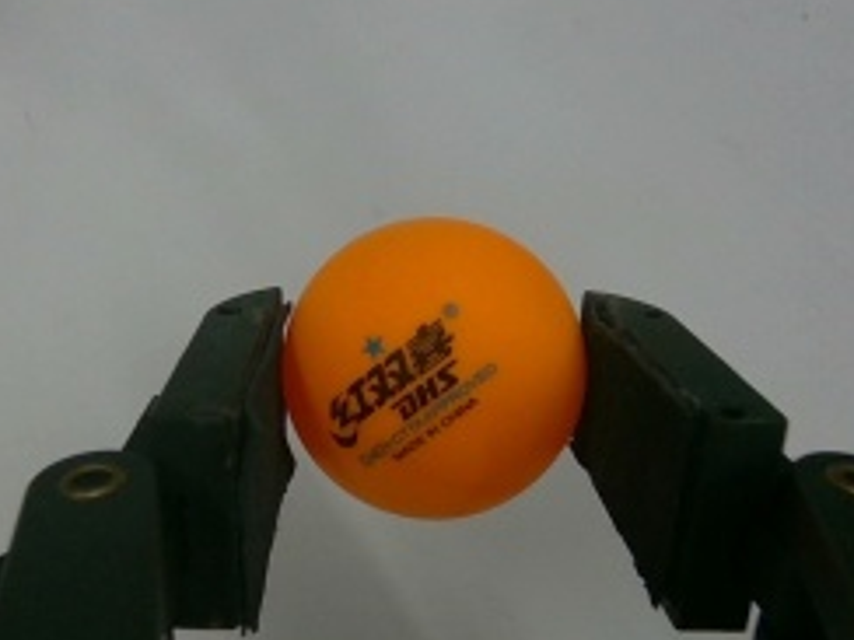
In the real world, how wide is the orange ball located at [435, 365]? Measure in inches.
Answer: about 1.3 in
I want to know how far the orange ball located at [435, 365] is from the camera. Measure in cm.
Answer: about 7.3 cm
